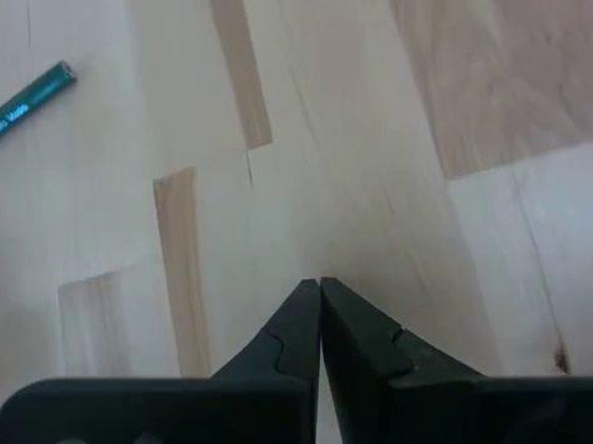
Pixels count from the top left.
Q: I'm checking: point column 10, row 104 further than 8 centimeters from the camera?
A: yep
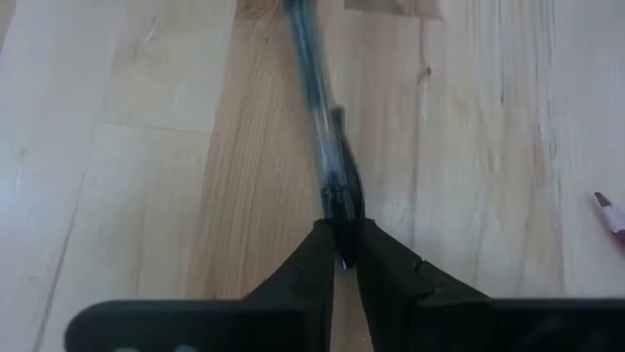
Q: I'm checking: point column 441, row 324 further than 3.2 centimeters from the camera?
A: yep
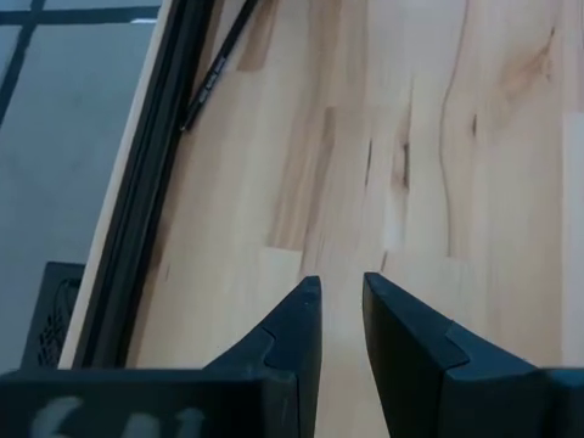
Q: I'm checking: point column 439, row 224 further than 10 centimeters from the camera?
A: yep
